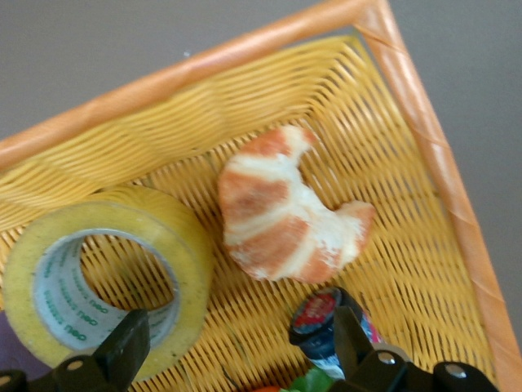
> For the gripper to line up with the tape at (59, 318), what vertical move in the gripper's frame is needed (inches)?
0.7 inches down relative to the gripper axis.
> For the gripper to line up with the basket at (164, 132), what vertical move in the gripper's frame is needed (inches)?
3.7 inches up relative to the gripper axis.
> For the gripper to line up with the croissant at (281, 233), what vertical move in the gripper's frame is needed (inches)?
1.5 inches up relative to the gripper axis.
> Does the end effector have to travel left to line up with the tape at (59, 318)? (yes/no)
yes
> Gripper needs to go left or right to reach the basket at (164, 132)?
Confirmed: left.
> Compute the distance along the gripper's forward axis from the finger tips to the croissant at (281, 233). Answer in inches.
0.7 inches along the approach axis.
